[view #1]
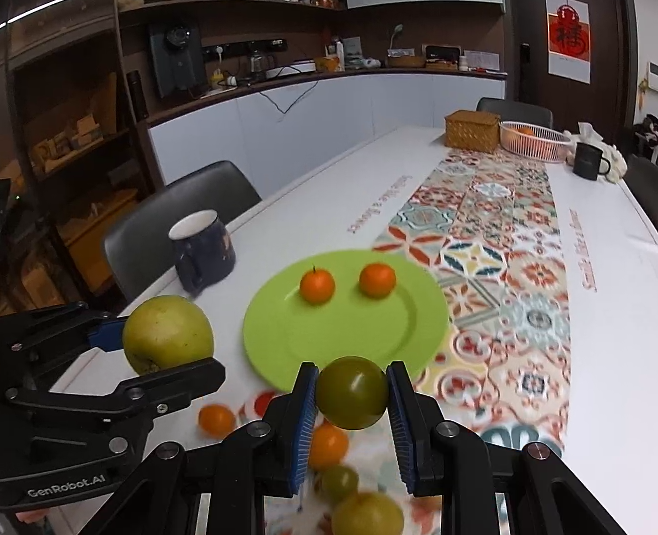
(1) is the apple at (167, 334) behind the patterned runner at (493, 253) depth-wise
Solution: No.
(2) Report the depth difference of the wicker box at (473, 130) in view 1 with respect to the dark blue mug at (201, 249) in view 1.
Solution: 15.0 inches.
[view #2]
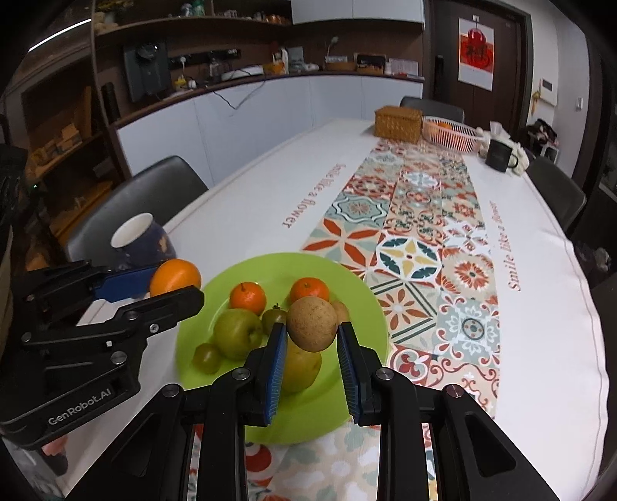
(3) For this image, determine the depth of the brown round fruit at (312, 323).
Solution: 4.3 inches.
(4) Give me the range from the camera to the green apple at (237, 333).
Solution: 7.8 inches.
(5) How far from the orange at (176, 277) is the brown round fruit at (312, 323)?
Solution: 3.4 inches.
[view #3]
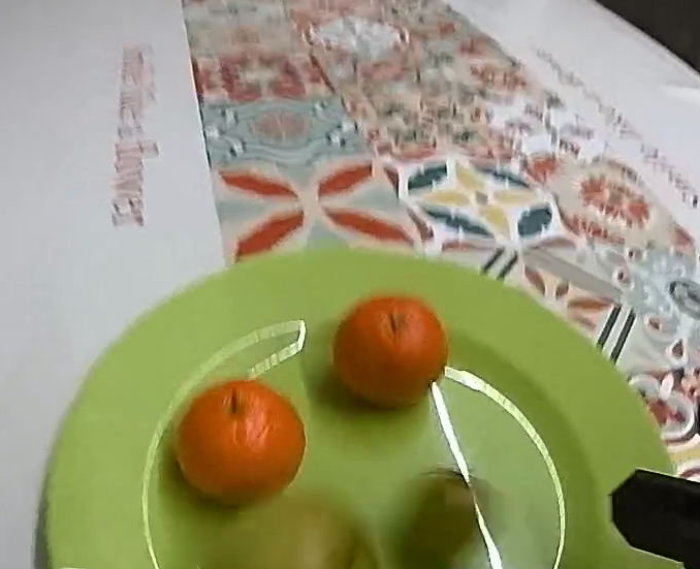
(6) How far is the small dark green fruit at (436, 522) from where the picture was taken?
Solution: 7.3 inches.
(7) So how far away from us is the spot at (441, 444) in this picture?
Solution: 8.9 inches.
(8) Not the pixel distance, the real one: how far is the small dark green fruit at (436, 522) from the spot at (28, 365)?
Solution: 6.9 inches.
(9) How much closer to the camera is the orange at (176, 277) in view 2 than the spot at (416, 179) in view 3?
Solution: 9.6 inches.
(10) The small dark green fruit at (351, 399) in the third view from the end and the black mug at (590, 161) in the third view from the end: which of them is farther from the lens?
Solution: The black mug.
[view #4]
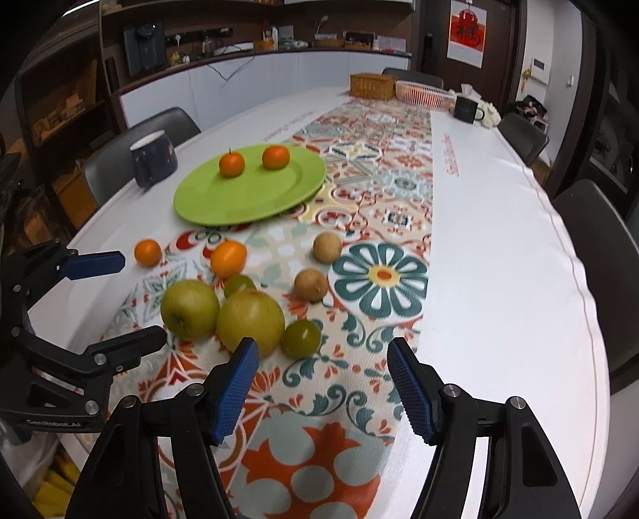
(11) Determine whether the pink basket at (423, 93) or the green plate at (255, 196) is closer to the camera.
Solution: The green plate.
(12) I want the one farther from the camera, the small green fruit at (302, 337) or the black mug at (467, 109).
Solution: The black mug.
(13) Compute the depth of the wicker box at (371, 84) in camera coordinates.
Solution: 28.0 inches.
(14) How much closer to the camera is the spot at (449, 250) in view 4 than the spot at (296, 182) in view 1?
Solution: 18.6 inches.
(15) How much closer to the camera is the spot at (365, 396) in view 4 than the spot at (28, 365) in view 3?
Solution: 3.3 inches.
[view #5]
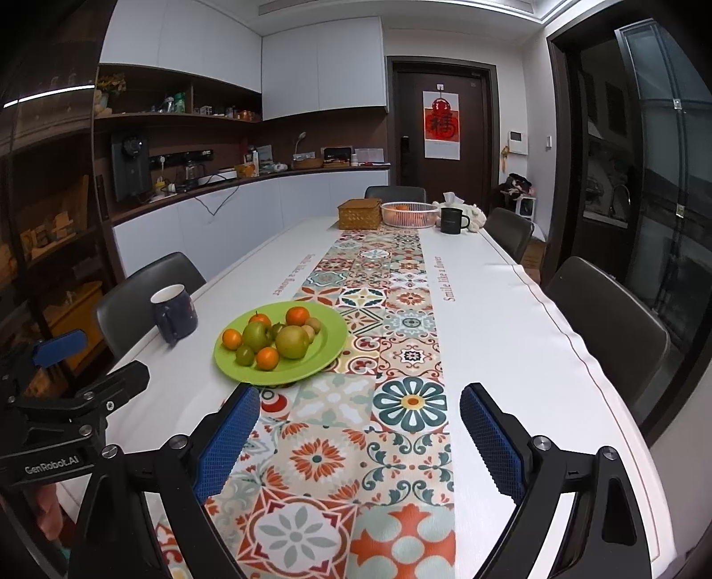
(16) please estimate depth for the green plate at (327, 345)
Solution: 16.0 inches.
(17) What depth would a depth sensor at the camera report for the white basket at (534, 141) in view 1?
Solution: 27.8 inches.
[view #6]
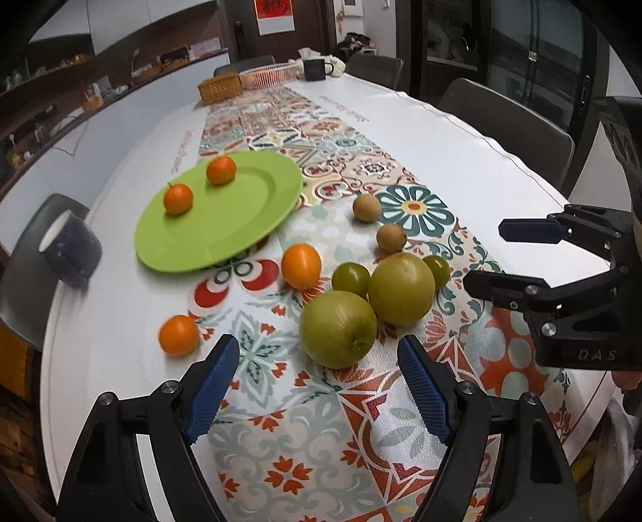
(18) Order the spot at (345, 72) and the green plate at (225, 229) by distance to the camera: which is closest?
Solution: The green plate at (225, 229).
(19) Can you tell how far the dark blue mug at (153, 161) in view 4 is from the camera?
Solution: 13.1 inches.
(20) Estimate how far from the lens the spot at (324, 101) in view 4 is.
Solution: 27.6 inches.
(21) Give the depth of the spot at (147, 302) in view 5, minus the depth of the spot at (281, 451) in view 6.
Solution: 15.4 inches.
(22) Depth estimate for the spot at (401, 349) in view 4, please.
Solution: 4.2 inches.
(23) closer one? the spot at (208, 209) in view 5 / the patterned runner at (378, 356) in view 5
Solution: The patterned runner at (378, 356) in view 5.
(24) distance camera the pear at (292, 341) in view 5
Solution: 14.7 inches.
